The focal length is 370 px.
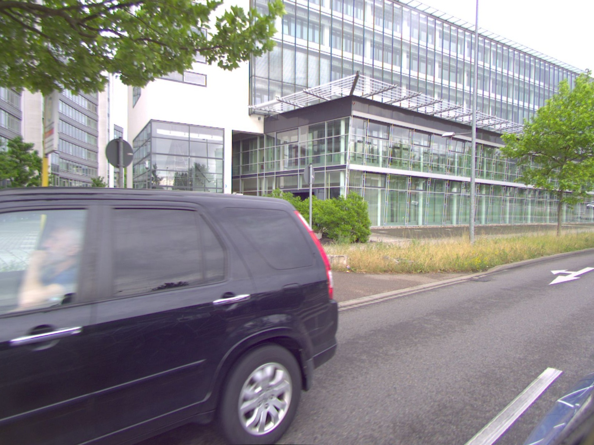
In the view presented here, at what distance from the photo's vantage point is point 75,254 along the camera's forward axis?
1.97 meters

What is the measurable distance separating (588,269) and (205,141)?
24.4 m

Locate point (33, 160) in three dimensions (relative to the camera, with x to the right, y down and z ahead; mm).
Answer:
(-34522, -7783, 46137)

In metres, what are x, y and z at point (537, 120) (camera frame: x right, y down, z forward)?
(14.17, -5.84, 22.72)

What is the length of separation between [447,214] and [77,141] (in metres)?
71.1

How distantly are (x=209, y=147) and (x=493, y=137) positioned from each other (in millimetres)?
27042

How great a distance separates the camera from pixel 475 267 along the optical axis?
11.4 meters

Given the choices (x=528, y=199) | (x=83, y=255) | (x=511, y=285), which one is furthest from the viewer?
(x=528, y=199)

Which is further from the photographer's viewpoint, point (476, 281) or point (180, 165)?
point (180, 165)

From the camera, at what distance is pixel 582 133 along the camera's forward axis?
66.3 ft

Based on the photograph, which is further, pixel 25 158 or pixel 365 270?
pixel 25 158

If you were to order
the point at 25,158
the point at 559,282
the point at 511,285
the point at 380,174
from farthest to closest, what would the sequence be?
the point at 25,158 > the point at 380,174 > the point at 559,282 > the point at 511,285

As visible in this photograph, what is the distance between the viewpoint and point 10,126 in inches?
1911

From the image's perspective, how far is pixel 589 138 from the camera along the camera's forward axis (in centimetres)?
2026

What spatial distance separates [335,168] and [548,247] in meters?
13.6

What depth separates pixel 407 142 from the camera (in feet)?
95.8

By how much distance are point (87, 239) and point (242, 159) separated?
36.0m

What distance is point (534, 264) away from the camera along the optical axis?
42.9 ft

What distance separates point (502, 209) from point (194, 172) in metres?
31.4

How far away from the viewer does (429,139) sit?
31.4m

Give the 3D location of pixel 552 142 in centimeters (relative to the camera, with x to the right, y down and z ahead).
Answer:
(1651, -498, 2499)

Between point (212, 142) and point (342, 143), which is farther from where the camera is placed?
point (212, 142)

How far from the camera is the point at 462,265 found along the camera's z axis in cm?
1142
